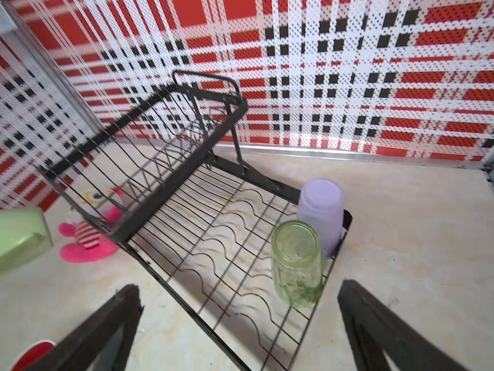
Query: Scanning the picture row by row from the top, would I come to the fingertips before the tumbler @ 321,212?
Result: no
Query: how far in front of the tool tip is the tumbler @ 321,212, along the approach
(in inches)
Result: approx. 7.5 inches
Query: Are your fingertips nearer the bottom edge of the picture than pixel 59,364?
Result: no
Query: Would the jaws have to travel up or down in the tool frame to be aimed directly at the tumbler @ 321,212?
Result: down
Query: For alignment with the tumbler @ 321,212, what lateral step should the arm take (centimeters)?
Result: right by 11.9 centimeters
